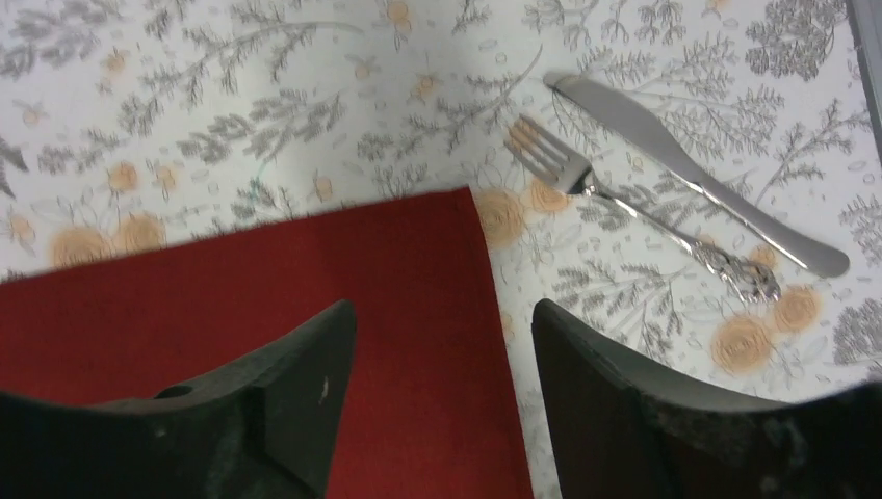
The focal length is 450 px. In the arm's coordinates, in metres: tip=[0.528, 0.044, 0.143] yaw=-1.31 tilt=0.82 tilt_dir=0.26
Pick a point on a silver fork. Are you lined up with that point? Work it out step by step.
Silver fork: pixel (562, 166)
Where the gripper would land if it went straight down: (445, 271)
Offset right in the picture ≈ 0.073 m
Offset up in the picture ≈ 0.064 m
Picture right, in the arm's axes = (cos(yaw), sin(yaw)) = (cos(-1.31), sin(-1.31)) = (0.258, -0.966)
Picture up, in the arm's axes = (-sin(yaw), cos(yaw)) = (0.966, 0.258)
Move = offset right × picture right + offset up × picture up = 0.073 × (0.258, -0.966) + 0.064 × (0.966, 0.258) = (0.081, -0.054) m
Goal = tip + move = (0.528, 0.044) + (0.081, -0.054) = (0.609, -0.010) m
Distance to move = √(0.081² + (-0.054)²) = 0.097 m
Lined up (within 0.02 m)? 0.097 ≥ 0.02, so no
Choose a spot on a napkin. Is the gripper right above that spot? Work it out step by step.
Napkin: pixel (121, 326)
Where the gripper would land if it went straight down: (445, 271)
Offset right in the picture ≈ -0.208 m
Offset up in the picture ≈ -0.035 m
Picture right, in the arm's axes = (cos(yaw), sin(yaw)) = (cos(-1.31), sin(-1.31)) = (0.258, -0.966)
Picture up, in the arm's axes = (-sin(yaw), cos(yaw)) = (0.966, 0.258)
Move = offset right × picture right + offset up × picture up = -0.208 × (0.258, -0.966) + (-0.035) × (0.966, 0.258) = (-0.087, 0.192) m
Goal = tip + move = (0.528, 0.044) + (-0.087, 0.192) = (0.441, 0.236) m
Distance to move = √((-0.087)² + 0.192²) = 0.211 m
Lined up (within 0.02 m)? 0.211 ≥ 0.02, so no
